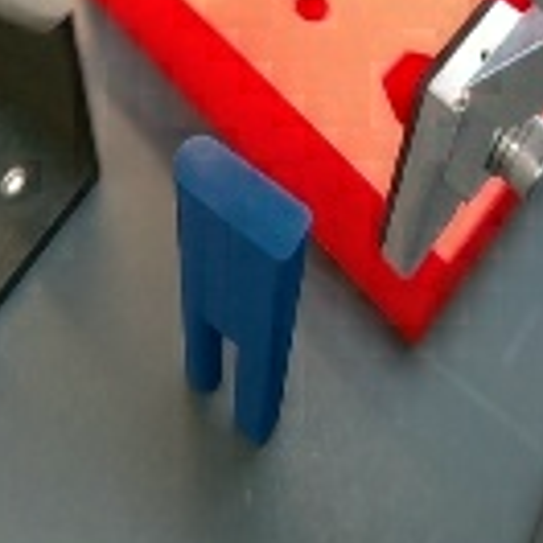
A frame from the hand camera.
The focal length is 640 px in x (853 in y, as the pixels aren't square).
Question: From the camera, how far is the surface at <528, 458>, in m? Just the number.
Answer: 0.255

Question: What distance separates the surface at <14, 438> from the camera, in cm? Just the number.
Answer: 24.3

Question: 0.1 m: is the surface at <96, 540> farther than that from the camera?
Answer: yes

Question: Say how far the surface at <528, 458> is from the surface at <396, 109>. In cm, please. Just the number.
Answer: 11.2

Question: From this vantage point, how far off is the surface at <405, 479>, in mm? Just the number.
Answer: 248

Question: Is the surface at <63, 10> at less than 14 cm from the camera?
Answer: no

